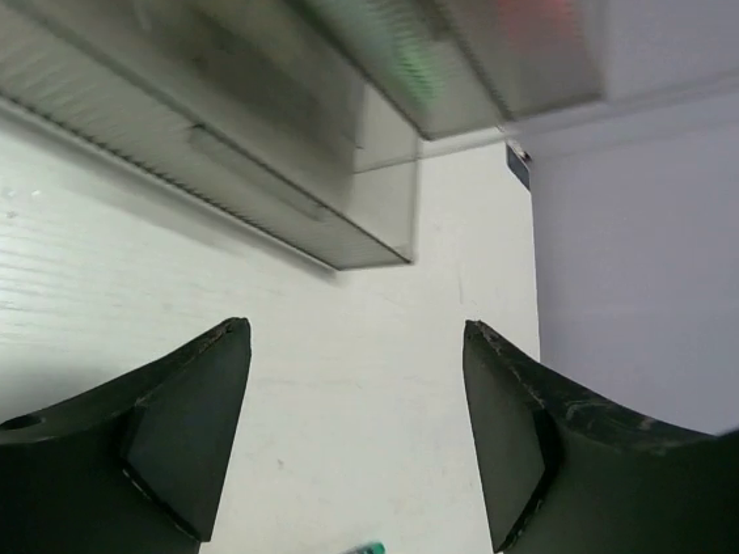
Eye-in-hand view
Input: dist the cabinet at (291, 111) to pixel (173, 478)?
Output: approximately 237 millimetres
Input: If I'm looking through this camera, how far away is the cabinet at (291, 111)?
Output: approximately 292 millimetres
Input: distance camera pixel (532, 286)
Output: approximately 704 millimetres
